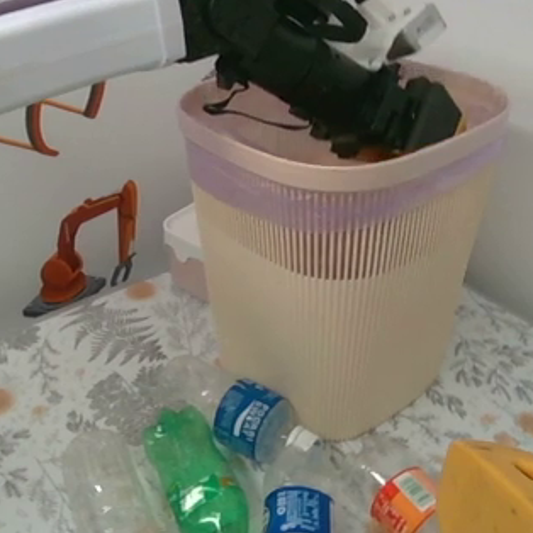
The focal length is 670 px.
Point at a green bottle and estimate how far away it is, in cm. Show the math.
Pixel: (206, 498)
Opposite edges: (175, 515), (239, 483)
Size in the image = sqrt((239 - 175)^2 + (515 - 483)^2) = 72 px
Physical size: about 5.7 cm
Depth = focal length * physical size / size in the image = 670 * 5.7 / 72 = 53.0 cm
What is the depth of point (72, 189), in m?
0.871
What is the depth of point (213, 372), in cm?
68.4
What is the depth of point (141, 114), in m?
0.878
